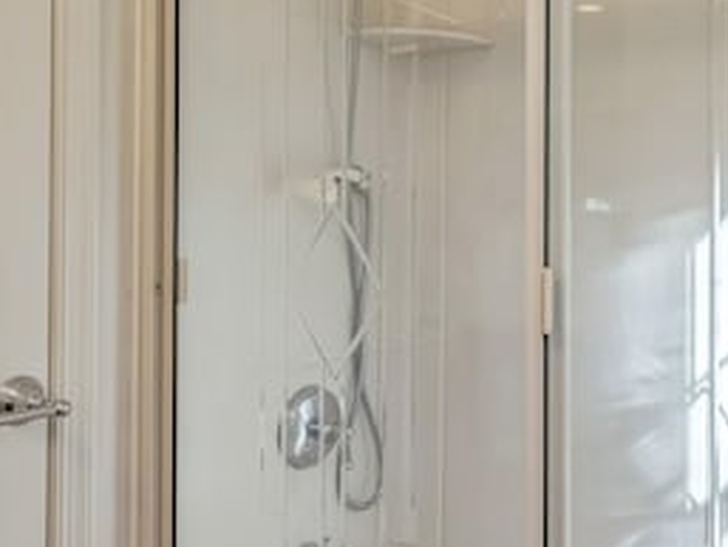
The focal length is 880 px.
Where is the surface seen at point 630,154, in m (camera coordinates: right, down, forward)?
(0.47, -0.21, 1.48)

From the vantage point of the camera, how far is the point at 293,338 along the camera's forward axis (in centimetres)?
174

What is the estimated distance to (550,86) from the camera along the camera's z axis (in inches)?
47.9

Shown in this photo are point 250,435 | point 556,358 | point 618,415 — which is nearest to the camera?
point 556,358

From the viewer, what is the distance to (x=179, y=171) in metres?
1.66

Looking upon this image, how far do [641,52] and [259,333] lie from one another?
0.89m

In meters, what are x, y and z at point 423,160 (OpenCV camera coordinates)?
(0.12, -0.23, 1.73)

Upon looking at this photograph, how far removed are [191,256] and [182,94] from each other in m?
0.29

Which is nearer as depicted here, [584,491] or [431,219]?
[584,491]

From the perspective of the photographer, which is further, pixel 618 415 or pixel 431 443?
pixel 431 443

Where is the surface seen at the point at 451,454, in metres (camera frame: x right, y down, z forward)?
(0.19, 0.36, 1.79)

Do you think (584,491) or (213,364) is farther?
(213,364)

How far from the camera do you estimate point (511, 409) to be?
1.71 meters

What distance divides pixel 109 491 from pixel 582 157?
3.21 feet

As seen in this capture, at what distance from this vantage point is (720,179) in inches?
57.1

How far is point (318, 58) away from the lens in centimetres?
170

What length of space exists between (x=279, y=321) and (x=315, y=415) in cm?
20

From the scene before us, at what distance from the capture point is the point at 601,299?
142 cm

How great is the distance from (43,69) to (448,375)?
912mm

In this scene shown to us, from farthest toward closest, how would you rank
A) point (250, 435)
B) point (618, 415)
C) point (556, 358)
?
point (250, 435) > point (618, 415) > point (556, 358)

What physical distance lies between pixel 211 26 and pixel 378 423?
83 cm

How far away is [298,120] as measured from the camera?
1703 millimetres

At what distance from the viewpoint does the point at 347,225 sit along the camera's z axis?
67.5 inches
